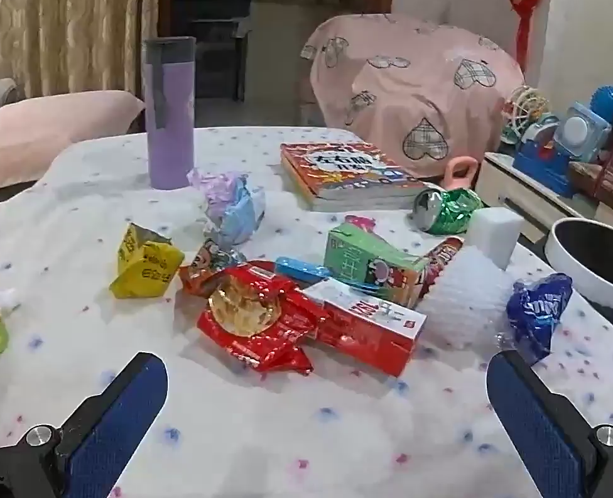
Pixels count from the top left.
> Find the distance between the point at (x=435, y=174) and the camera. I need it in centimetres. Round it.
158cm.
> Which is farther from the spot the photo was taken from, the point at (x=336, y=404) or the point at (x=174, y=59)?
The point at (x=174, y=59).
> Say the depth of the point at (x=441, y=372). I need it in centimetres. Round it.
25cm.
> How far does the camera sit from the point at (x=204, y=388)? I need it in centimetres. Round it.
23cm.
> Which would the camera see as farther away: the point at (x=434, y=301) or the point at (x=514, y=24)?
The point at (x=514, y=24).
